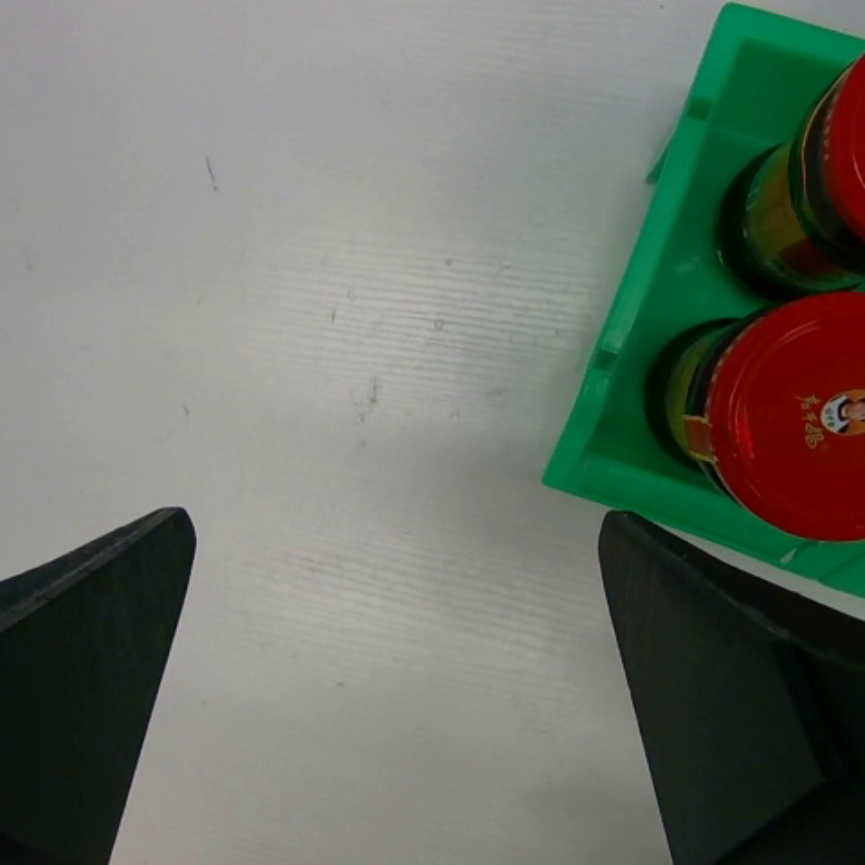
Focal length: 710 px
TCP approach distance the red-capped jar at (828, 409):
41 mm
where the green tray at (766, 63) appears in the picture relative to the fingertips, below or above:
above
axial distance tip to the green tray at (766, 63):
173 mm
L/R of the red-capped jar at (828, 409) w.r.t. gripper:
right
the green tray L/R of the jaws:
right
